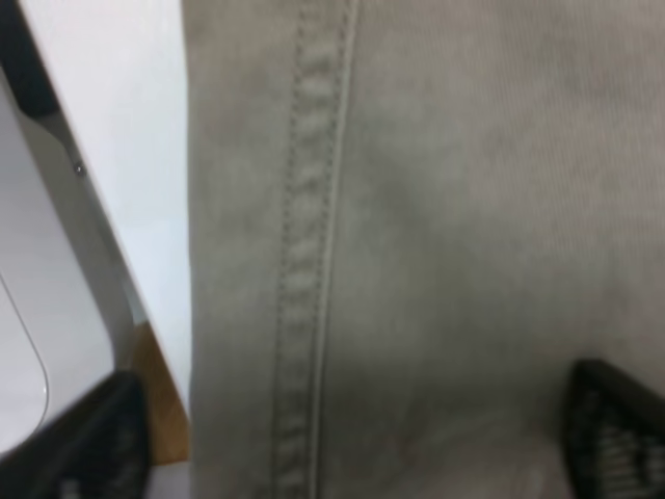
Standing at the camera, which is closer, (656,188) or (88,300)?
(656,188)

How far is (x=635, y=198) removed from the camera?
10.6 centimetres

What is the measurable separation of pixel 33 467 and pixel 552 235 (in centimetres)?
8.7

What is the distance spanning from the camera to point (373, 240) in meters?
0.11

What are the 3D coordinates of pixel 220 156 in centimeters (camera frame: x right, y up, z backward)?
(-1.8, 1.6, -10.5)

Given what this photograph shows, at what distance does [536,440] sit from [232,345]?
59mm

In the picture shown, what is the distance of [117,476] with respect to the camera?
0.301 ft

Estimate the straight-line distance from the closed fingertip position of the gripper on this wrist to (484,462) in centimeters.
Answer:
2.7

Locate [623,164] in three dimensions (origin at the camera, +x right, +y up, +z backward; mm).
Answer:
(49, 15, -104)

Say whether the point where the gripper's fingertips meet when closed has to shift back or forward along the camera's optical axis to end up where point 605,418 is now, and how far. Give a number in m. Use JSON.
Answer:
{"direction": "back", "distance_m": 0.024}

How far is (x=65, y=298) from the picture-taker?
1.091 feet

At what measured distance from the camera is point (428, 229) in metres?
0.11

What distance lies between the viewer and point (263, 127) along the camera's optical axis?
102mm

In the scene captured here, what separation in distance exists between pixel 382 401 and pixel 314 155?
0.157 ft

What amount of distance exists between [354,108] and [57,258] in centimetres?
27.2

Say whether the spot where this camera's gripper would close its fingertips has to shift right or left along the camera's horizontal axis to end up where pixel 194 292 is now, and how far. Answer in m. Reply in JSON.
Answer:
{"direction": "left", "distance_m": 0.029}

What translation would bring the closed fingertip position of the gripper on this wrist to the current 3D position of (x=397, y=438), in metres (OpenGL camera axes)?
(0.008, -0.005, 0.000)

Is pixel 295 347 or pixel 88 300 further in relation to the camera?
pixel 88 300

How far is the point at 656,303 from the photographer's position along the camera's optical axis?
4.42 inches

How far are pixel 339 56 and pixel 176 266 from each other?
48 mm

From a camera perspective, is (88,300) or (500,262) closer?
(500,262)

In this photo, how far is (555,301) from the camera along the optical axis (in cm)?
11.2

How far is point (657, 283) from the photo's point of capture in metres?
0.11

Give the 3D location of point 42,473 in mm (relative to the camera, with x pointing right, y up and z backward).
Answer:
(-37, -28, -82)

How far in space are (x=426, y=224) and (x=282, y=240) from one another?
0.98 inches
